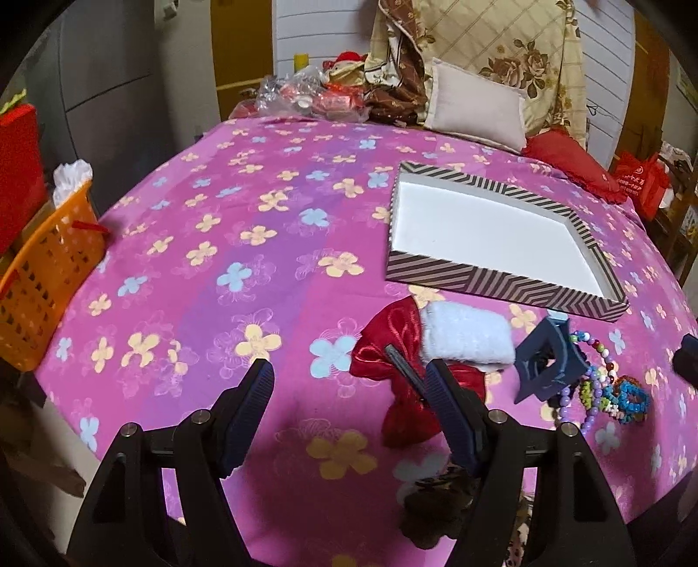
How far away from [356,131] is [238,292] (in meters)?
0.569

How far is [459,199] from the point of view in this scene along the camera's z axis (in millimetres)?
372

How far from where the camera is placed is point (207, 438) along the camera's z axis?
64mm

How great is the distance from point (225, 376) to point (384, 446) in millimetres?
130

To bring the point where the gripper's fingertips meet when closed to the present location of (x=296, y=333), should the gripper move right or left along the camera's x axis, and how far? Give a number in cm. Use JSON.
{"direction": "left", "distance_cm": 4.3}

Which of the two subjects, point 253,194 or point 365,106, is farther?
point 365,106

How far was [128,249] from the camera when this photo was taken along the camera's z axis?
0.953 ft

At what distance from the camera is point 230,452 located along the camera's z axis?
6.3cm

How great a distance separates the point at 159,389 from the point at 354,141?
0.590 meters

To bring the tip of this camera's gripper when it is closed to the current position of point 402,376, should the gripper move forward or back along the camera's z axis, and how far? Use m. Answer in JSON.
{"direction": "forward", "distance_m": 0.044}

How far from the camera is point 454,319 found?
0.181 m

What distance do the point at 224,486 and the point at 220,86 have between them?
1.537m

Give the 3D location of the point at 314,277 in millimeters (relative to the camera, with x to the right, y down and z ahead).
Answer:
(-34, -15, 259)

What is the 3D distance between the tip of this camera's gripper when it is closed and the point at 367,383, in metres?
0.070

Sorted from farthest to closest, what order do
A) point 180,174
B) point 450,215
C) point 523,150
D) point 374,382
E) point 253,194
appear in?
point 523,150 → point 180,174 → point 253,194 → point 450,215 → point 374,382

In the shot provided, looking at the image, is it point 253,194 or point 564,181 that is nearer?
point 253,194

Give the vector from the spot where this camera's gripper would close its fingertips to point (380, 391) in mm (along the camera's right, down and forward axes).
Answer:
(23, 37, 56)

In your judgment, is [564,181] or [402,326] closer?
[402,326]

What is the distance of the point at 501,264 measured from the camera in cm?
27.8

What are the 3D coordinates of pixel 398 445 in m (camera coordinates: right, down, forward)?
(0.033, 0.104, 0.159)

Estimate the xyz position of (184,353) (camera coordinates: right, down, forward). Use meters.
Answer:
(-0.144, 0.053, 0.198)

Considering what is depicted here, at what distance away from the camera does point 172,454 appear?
0.183ft

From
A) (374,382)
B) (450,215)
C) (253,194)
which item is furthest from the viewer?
(253,194)

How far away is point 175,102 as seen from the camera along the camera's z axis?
1.007m

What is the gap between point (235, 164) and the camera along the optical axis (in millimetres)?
461

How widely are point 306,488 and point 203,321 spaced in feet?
0.552

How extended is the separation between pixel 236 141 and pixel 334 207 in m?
0.409
